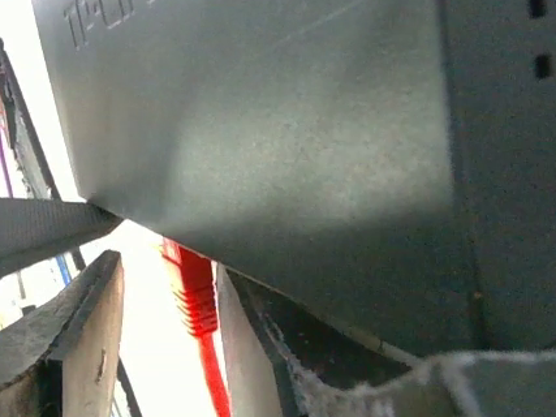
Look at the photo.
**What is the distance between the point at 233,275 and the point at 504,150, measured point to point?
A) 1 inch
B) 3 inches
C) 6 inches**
B)

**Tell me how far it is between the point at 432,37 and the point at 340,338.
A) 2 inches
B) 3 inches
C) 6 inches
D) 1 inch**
A)

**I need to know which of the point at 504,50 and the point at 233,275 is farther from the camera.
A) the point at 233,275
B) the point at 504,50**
A)

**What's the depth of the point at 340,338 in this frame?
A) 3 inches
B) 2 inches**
A)

